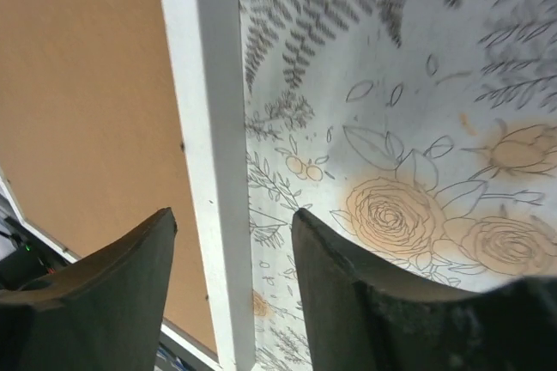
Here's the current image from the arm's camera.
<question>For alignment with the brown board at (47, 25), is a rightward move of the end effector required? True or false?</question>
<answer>False</answer>
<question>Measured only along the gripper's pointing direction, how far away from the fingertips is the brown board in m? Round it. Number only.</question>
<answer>0.12</answer>
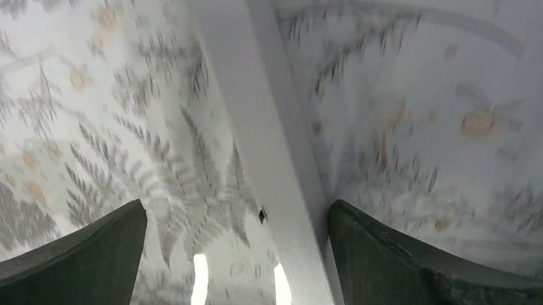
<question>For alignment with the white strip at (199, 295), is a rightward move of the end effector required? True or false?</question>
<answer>False</answer>
